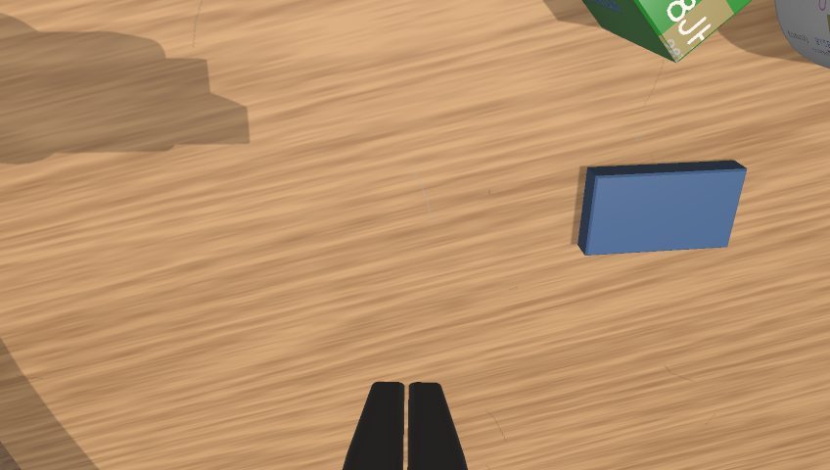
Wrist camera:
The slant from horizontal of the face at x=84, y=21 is 0°.
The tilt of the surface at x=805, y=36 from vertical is 0°.
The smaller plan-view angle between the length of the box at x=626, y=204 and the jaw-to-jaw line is 2°.
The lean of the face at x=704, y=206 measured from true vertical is 90°.
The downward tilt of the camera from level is 62°.
